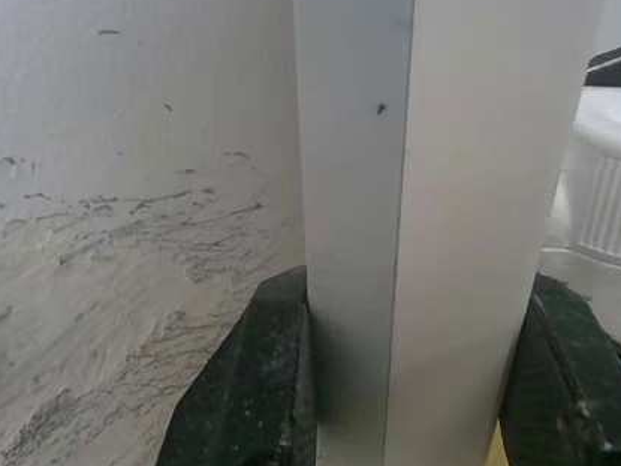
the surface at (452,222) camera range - 6.4 cm
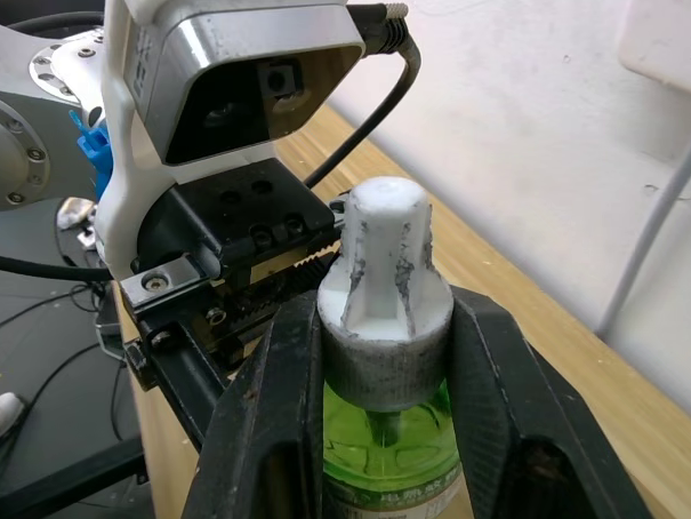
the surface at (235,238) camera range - 11.6 cm
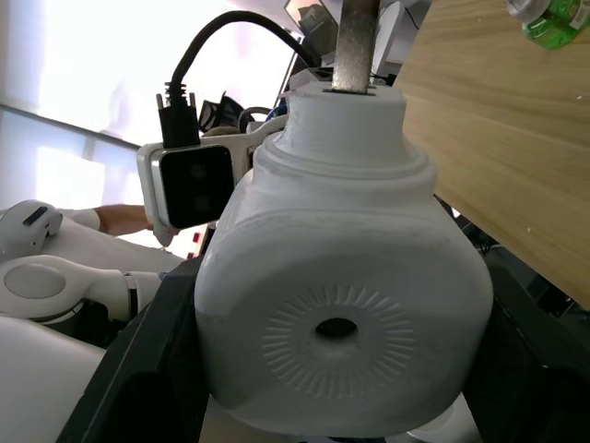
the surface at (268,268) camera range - 6.2 cm
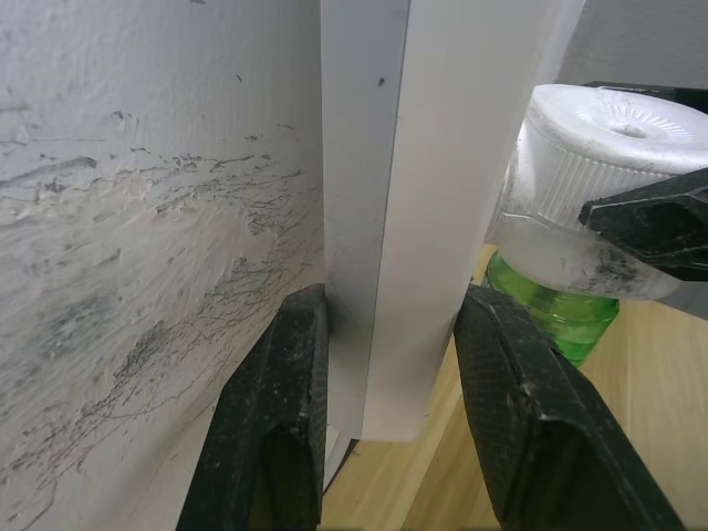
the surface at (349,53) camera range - 6.0 cm
